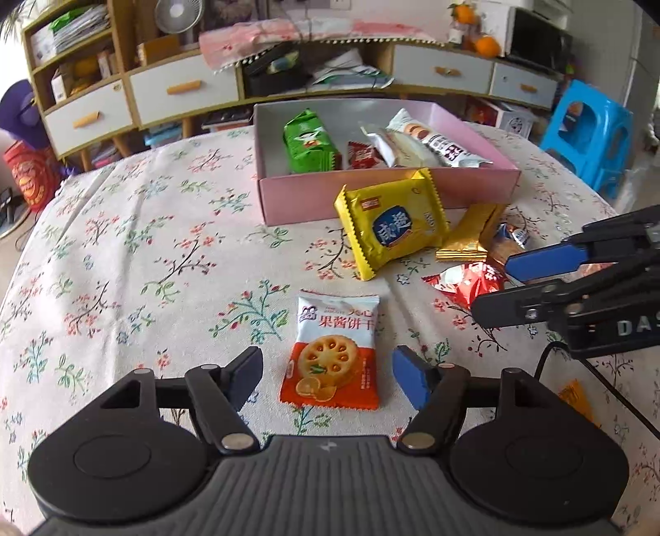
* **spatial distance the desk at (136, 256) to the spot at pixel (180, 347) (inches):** 4.2
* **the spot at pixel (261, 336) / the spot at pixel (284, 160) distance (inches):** 8.4
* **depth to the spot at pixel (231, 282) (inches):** 8.1
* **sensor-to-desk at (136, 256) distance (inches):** 8.8
